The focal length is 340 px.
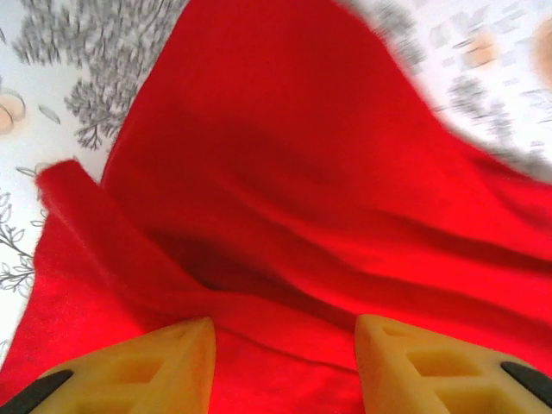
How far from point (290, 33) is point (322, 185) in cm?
5.9

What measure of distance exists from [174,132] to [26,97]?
49mm

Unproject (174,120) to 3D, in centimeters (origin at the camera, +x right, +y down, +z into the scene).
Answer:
(-3.7, -3.1, 11.9)

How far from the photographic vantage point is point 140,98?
0.118m

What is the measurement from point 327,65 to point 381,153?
4.0 centimetres

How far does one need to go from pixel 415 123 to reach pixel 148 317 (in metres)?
0.124

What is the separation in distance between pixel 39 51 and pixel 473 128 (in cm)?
17.7

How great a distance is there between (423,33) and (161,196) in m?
0.131

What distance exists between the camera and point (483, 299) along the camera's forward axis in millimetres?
151

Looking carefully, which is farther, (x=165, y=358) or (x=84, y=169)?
(x=84, y=169)

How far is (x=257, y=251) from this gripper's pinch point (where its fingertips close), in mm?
39

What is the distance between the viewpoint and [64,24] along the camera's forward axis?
0.370 feet

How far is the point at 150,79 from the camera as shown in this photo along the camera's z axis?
0.390ft

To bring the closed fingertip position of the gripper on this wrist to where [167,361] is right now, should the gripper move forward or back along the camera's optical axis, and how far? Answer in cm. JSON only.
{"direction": "back", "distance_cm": 2.6}

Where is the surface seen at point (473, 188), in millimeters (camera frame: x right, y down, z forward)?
(83, -8, 142)

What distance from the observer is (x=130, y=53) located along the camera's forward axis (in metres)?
0.118

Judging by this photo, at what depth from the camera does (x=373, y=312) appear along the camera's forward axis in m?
0.138

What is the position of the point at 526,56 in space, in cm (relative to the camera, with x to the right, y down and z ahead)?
(12.0, -7.3, 16.1)

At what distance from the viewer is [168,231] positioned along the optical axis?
0.120 m

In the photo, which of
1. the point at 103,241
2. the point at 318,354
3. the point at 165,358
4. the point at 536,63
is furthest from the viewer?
the point at 536,63

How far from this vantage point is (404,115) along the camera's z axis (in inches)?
5.22

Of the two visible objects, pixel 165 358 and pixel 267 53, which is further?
pixel 267 53

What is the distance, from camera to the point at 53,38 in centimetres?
11.2

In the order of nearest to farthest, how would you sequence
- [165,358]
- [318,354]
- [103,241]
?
[165,358]
[103,241]
[318,354]

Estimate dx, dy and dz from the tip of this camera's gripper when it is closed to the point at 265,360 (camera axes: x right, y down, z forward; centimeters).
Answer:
(-0.7, 2.4, 3.4)

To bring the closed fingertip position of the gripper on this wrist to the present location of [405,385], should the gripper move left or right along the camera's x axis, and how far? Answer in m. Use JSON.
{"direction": "right", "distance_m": 0.021}
